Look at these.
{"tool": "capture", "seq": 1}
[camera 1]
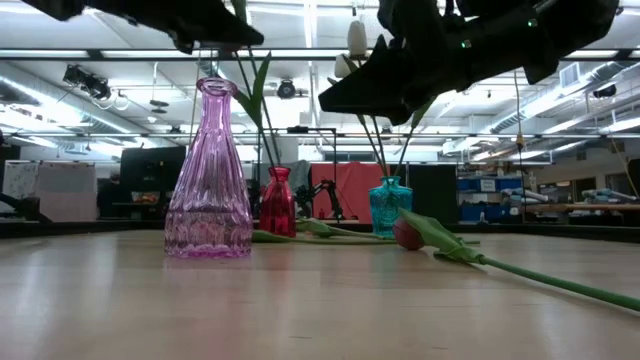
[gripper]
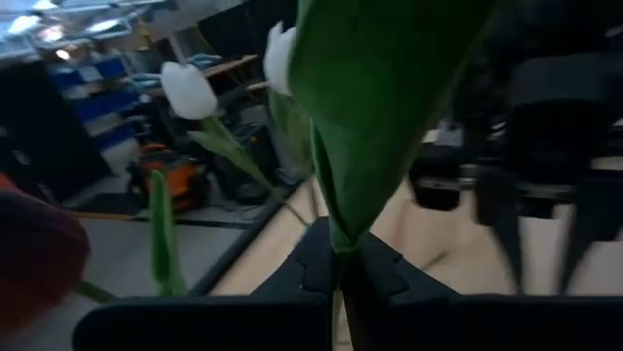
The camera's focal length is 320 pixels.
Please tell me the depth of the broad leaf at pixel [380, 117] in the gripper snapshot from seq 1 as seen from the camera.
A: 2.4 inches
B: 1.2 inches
A
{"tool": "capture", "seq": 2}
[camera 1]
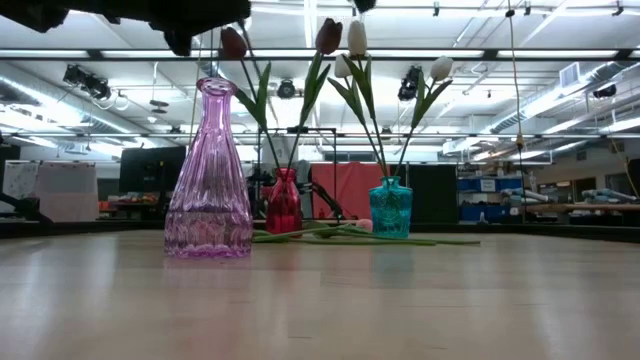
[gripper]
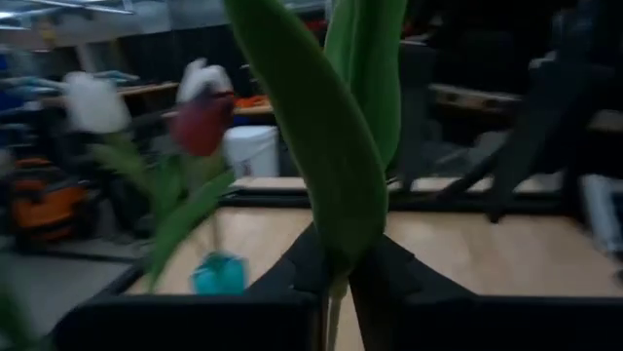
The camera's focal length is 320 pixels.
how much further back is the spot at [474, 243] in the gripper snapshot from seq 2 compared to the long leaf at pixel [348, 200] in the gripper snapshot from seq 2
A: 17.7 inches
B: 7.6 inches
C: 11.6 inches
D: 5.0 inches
A
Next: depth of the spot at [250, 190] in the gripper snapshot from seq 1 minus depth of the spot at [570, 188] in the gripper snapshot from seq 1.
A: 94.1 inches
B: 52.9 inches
A
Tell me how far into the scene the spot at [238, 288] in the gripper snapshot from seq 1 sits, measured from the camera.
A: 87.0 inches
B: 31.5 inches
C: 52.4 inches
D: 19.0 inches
D
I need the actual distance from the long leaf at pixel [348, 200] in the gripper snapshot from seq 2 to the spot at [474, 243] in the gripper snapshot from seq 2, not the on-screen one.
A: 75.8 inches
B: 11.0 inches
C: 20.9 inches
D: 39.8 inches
C
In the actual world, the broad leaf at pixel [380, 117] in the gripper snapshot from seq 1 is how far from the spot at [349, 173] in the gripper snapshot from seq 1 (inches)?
0.6 inches.
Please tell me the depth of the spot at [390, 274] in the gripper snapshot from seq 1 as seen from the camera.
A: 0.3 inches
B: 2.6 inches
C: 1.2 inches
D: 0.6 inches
B
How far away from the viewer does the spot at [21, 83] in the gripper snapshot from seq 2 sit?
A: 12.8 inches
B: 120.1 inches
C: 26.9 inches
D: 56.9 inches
B
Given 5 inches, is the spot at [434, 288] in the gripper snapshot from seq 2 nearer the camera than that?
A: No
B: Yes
B
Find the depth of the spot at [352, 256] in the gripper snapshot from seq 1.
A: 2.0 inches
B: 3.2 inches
B
